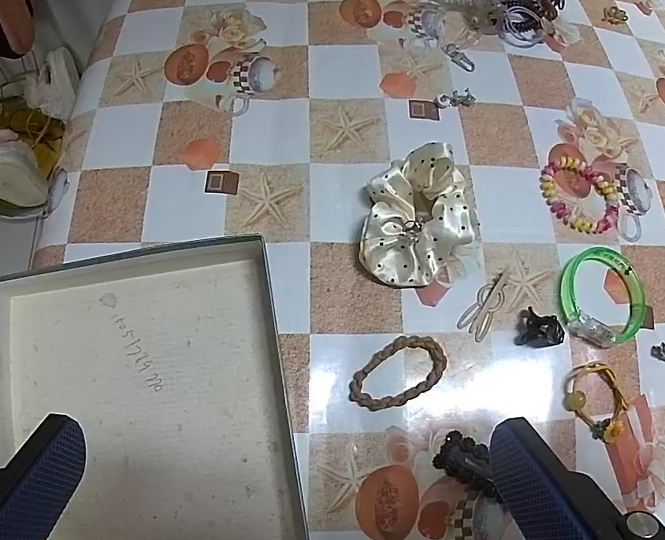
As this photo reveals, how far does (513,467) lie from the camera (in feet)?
0.322

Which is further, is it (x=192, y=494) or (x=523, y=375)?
(x=523, y=375)

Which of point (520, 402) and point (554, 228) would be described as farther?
point (554, 228)

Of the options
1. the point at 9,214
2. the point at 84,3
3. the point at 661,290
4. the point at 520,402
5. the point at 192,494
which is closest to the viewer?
the point at 192,494

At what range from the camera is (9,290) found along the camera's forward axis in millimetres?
310

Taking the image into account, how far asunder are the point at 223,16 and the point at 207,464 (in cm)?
40.4

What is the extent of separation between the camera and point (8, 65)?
889 mm

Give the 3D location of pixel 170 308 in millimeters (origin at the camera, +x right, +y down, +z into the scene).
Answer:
(-111, 27, 322)

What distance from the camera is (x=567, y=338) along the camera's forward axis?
330 millimetres

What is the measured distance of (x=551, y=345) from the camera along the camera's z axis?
0.328 metres

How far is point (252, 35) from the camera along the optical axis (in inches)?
16.46

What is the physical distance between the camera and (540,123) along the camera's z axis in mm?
393

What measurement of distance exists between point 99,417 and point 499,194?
34.1 cm

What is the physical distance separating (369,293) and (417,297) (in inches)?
1.35

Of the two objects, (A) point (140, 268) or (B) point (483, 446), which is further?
(A) point (140, 268)

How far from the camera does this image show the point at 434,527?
0.286m

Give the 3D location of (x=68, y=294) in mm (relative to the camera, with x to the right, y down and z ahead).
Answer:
(-196, 18, 323)

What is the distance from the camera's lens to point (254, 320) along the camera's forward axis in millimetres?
324

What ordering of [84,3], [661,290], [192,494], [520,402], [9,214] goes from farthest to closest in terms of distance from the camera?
1. [9,214]
2. [84,3]
3. [661,290]
4. [520,402]
5. [192,494]

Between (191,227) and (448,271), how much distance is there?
191 millimetres

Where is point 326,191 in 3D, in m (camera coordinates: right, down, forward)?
(-0.004, -0.059, 0.364)

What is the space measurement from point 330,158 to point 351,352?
0.151 metres

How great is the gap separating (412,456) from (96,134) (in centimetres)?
36.1
